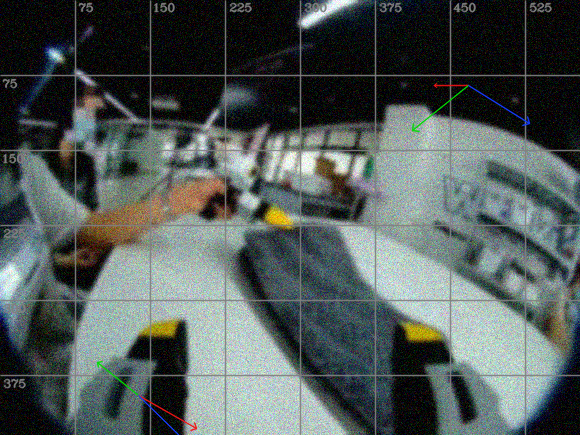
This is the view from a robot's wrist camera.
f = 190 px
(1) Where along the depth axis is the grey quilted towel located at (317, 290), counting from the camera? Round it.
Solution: 25 cm
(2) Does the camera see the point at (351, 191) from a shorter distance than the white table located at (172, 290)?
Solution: no
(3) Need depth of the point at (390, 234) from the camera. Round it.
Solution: 234 cm
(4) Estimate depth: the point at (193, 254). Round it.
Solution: 34 cm
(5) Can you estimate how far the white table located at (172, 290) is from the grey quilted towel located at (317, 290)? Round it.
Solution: 21 cm
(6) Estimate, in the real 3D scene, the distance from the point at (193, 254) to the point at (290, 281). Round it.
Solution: 21 cm
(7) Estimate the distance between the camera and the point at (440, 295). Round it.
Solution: 40 cm
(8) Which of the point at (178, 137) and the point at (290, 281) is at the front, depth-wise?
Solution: the point at (290, 281)
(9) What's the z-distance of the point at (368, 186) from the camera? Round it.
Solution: 221 cm
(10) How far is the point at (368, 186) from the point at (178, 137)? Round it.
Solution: 308 cm
